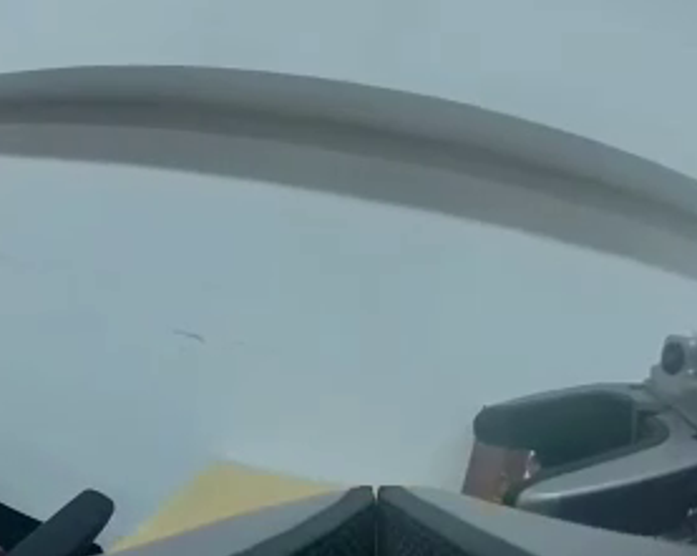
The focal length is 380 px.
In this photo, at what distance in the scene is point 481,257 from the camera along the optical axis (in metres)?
0.753

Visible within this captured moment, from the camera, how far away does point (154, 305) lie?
744mm

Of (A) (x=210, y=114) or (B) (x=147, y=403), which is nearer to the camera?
(B) (x=147, y=403)

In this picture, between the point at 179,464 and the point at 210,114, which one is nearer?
the point at 179,464

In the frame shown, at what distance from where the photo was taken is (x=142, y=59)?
64.7cm

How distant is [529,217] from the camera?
30.07 inches

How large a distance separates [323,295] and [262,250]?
15.3 centimetres

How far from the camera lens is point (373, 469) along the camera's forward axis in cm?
70.3

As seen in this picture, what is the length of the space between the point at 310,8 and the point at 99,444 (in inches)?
39.13

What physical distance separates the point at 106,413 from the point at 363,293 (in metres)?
0.610

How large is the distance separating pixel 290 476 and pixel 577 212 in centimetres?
83.5

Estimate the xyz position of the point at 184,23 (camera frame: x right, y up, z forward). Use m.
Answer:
(-0.324, 0.507, 0.658)

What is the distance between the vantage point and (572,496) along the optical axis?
0.115 meters

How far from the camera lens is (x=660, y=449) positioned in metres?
0.122

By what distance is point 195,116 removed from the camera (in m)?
0.793

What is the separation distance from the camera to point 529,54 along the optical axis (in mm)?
639

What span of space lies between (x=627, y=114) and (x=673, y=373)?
0.701 meters

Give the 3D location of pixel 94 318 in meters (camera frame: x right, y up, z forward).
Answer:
(-0.551, -0.079, 0.739)

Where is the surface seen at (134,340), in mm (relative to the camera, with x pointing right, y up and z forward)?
(-449, -126, 734)

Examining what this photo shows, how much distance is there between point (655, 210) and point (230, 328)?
101.5 centimetres
